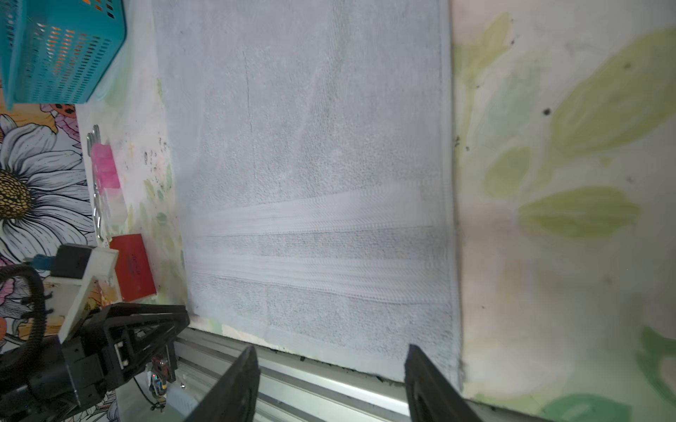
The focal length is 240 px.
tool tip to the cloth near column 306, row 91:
175 mm.
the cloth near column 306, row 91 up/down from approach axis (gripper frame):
90 mm up.
